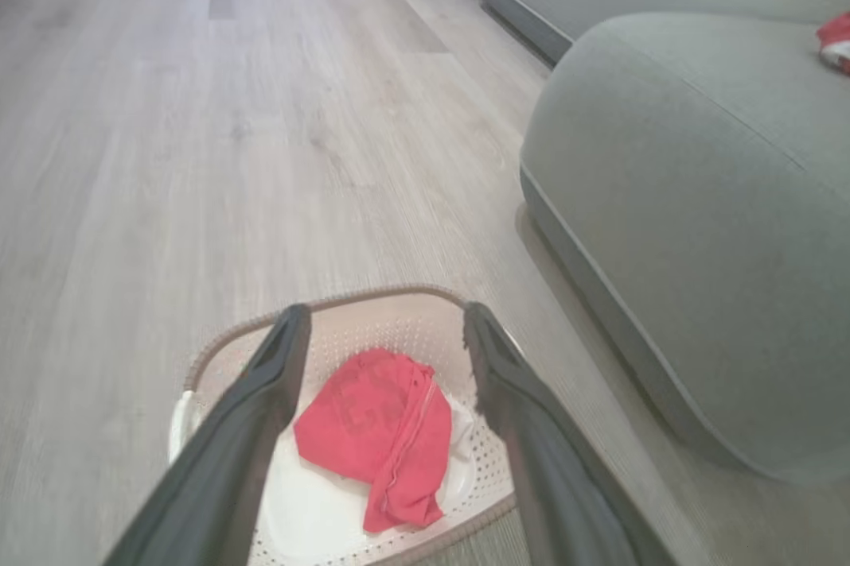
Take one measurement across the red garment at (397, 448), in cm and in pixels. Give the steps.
Real size ≈ 16.8 cm
Edges: (333, 374), (435, 491)
Size in pixels = √((435 - 333)² + (491 - 374)²) = 155 px
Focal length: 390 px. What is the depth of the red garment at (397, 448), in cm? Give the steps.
Depth = focal length × real size / size in pixels = 390 × 16.8 / 155 = 42.3 cm
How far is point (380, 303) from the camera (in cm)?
42.5
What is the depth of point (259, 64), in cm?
105.2
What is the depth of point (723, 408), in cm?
36.7
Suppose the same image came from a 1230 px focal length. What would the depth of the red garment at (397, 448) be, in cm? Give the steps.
Depth = focal length × real size / size in pixels = 1230 × 16.8 / 155 = 133.3 cm
